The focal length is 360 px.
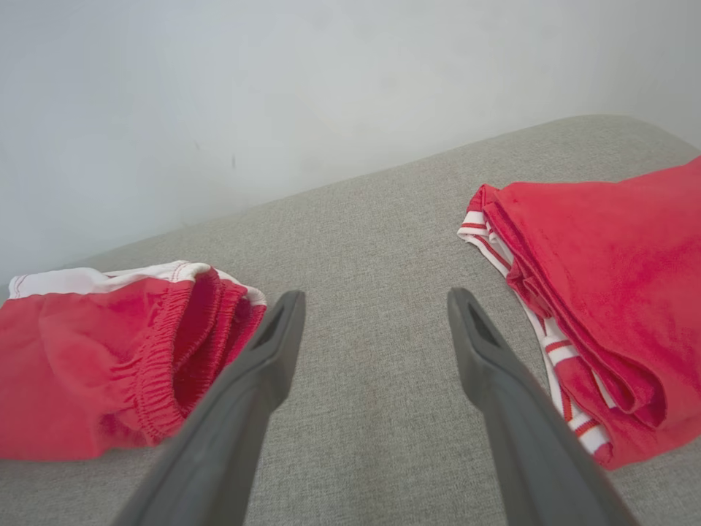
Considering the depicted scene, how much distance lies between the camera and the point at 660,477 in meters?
0.126

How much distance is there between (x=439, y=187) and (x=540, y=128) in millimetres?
166

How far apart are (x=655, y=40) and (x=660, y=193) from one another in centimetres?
43.3

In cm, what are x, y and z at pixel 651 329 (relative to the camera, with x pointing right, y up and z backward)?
(13.9, -3.0, -14.6)

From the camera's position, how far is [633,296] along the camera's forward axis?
0.523 ft

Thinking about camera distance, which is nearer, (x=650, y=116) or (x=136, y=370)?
(x=136, y=370)

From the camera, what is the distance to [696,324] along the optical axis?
139mm

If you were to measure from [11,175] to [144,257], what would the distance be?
12.60 inches

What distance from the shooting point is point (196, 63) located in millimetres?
453

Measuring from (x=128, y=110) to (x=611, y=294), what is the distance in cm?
55.3

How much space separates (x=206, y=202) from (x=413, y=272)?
0.421 m

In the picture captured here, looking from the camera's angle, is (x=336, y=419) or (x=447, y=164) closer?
(x=336, y=419)

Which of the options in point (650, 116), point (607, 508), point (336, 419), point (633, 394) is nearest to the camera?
point (607, 508)

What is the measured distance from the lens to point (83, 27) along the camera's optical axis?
0.424m

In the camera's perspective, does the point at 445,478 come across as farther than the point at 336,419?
No

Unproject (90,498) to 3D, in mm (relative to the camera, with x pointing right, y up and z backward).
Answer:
(-137, -123, -185)

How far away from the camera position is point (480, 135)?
1.719 feet

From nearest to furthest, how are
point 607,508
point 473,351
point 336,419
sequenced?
point 607,508, point 473,351, point 336,419

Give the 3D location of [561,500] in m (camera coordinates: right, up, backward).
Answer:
(0.033, -0.037, -0.049)

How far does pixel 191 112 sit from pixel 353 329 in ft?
1.332

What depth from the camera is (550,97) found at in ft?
1.627

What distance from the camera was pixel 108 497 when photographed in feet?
0.601

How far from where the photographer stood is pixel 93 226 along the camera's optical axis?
573mm
